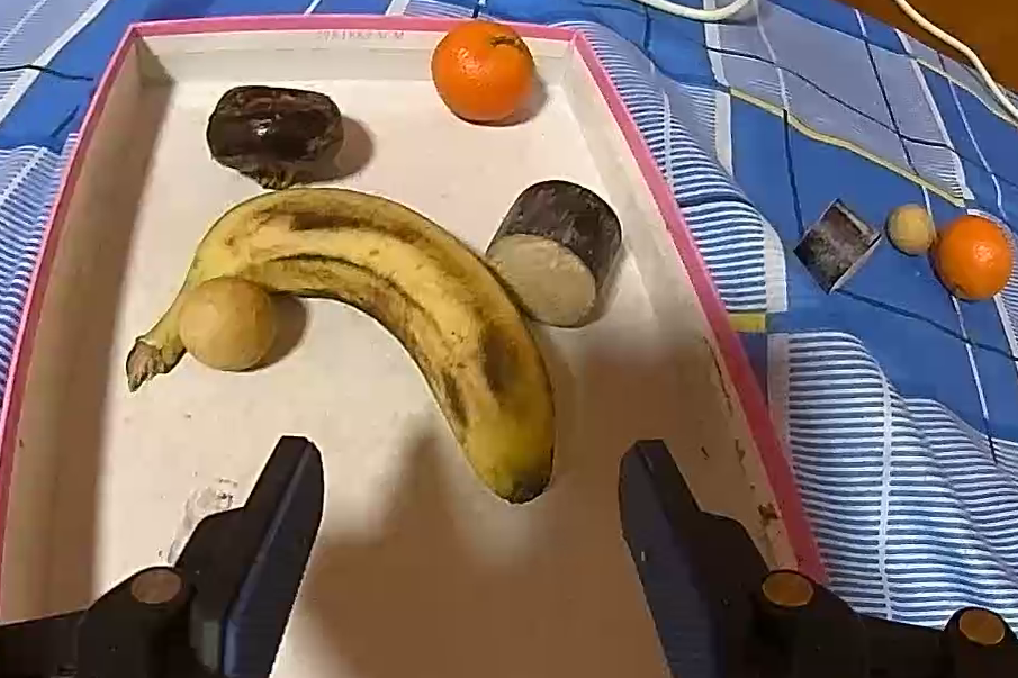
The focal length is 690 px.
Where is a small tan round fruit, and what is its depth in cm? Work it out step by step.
Location: (226, 316)
Edges: (220, 369), (235, 278)
Apparent size = sqrt((235 - 220)**2 + (369 - 278)**2) = 92 px
Real size ~ 2.4 cm
Distance = focal length * real size / apparent size = 690 * 2.4 / 92 = 18.0 cm
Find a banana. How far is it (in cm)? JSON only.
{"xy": [376, 254], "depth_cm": 18.6}
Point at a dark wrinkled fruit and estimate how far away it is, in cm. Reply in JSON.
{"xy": [270, 133], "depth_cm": 20.5}
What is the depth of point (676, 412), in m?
0.196
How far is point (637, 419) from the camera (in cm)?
19.3
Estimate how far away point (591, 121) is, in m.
0.265
